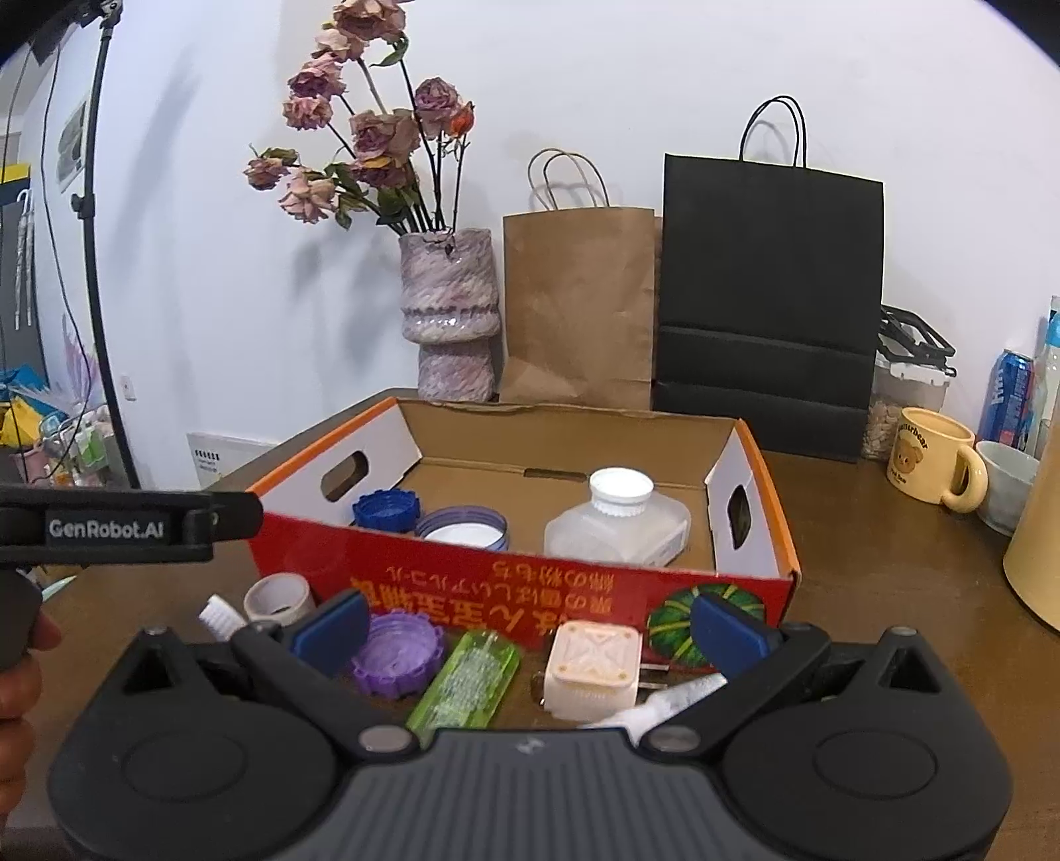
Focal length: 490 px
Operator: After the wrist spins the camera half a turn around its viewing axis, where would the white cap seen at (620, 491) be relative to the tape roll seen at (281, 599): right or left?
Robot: left
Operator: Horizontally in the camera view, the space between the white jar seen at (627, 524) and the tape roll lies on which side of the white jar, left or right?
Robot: left
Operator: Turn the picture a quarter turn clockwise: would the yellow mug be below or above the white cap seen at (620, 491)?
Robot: below
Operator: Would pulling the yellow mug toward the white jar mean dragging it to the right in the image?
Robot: no
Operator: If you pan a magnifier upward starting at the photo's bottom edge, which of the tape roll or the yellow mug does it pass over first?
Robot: the tape roll
